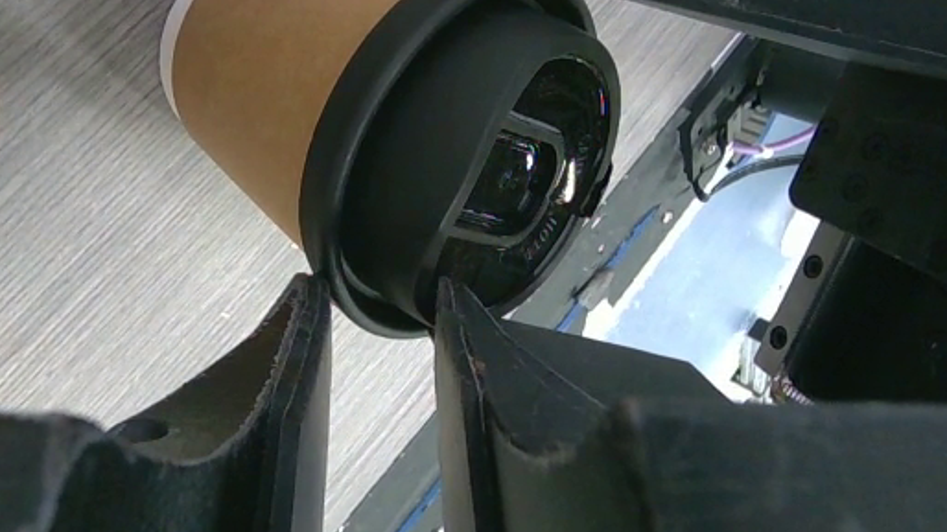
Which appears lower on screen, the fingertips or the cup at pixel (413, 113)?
the fingertips
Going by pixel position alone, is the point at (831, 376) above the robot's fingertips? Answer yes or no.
no
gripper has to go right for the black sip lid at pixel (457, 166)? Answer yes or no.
yes
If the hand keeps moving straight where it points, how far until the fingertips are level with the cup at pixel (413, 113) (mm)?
15
